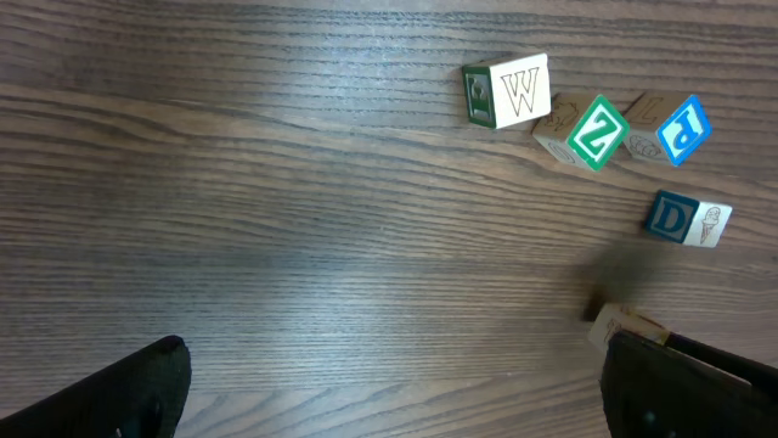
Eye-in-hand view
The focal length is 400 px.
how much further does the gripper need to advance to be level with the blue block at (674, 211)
16.2 centimetres
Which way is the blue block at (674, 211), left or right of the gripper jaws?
right
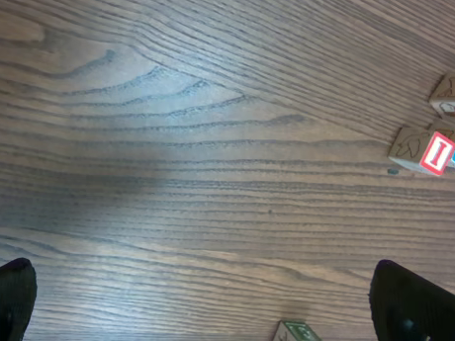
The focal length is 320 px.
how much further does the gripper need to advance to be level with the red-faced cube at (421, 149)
16.6 centimetres
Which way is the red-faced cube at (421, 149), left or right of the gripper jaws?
right
